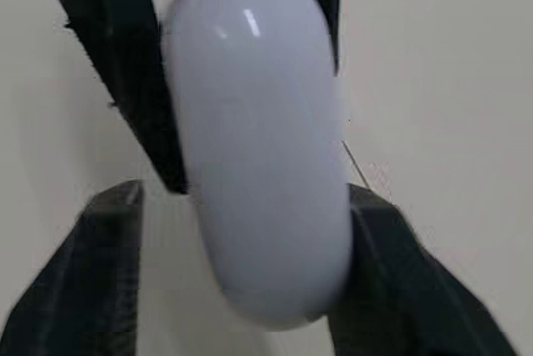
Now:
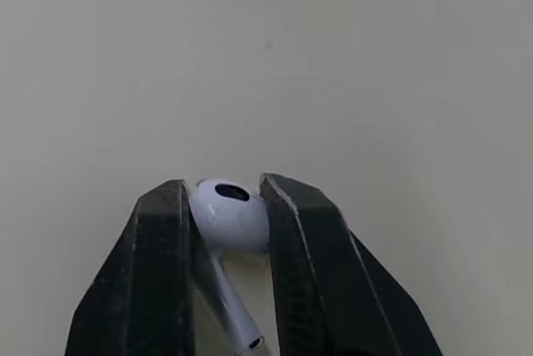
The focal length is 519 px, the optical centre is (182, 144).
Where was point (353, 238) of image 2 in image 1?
on the gripper
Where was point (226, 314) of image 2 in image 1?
moved
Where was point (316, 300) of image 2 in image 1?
on the gripper
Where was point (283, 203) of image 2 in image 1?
on the gripper
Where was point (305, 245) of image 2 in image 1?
on the gripper
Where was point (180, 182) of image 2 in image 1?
moved
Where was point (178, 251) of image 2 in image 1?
on the gripper
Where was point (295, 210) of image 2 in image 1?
on the gripper
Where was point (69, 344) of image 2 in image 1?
on the gripper
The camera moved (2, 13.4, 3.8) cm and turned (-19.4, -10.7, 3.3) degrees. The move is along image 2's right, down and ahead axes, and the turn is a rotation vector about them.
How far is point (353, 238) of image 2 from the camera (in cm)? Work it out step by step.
In image 1: it moves with the camera, so can't triangulate
Estimated depth ≈ 7.3 cm
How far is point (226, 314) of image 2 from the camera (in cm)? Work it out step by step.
In image 1: it moved, so can't triangulate
Estimated depth ≈ 9.1 cm
